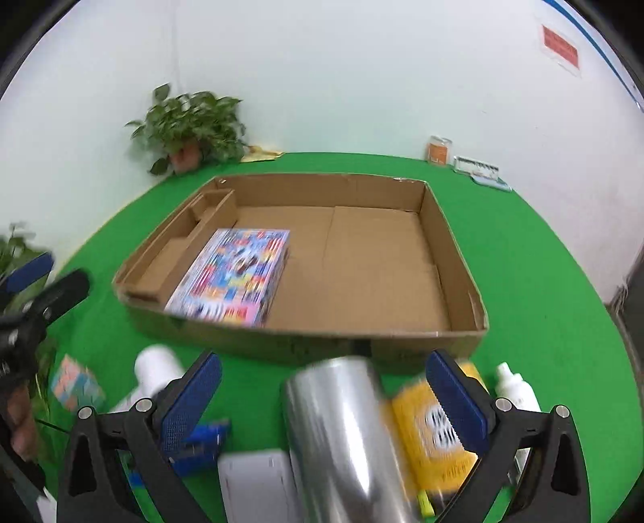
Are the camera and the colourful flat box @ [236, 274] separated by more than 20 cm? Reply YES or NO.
YES
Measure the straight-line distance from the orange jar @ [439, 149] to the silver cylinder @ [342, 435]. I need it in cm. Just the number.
88.9
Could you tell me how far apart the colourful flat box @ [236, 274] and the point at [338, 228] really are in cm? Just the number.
20.2
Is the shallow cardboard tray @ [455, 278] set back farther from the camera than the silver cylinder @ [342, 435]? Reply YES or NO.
YES
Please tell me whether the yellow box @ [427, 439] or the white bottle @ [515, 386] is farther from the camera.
white bottle
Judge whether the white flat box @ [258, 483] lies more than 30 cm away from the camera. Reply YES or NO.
NO
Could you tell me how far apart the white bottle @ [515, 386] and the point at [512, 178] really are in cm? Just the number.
96.0
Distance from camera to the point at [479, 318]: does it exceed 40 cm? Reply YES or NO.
NO
